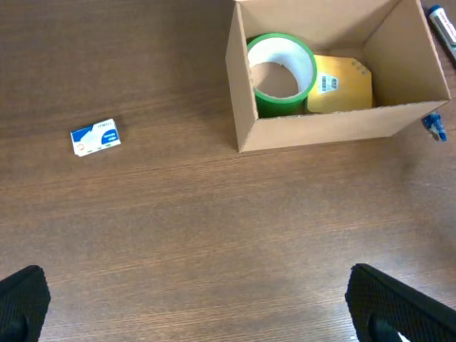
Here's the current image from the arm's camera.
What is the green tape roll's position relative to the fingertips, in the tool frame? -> 8.9 cm right, then 4.3 cm up, then 32.9 cm forward
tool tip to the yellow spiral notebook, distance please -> 36.1 cm
